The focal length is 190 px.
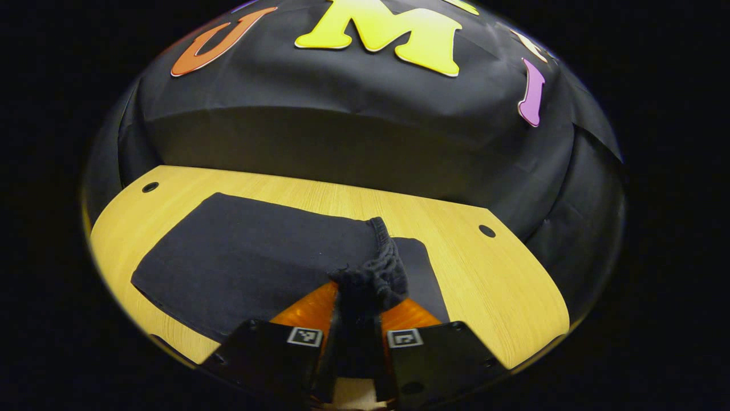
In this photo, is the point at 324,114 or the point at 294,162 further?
the point at 294,162

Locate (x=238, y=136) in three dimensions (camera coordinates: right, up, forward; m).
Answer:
(-0.275, 0.180, 0.303)

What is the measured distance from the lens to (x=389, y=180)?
0.427m

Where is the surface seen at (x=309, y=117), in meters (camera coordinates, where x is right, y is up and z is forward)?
(-0.104, 0.201, 0.301)

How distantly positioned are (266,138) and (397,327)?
1.350 feet

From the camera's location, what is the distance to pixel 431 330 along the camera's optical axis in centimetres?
7.1

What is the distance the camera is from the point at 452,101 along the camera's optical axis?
291 millimetres

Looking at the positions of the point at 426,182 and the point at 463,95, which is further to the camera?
the point at 426,182

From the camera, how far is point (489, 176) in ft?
1.391

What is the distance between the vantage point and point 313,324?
0.091m

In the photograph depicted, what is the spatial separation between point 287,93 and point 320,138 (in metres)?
0.131

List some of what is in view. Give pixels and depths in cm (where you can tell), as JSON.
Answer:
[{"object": "black jeans", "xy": [245, 269]}, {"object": "wooden table", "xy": [496, 286], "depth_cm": 23.2}]

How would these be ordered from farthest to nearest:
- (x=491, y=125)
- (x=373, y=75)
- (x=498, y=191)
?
(x=498, y=191) > (x=491, y=125) > (x=373, y=75)

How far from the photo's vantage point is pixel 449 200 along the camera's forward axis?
18.80 inches

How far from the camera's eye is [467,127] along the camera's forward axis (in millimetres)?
331

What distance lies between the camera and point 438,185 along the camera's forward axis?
17.51 inches

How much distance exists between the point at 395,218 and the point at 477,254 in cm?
19.2

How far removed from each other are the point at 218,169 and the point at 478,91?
2.224 ft
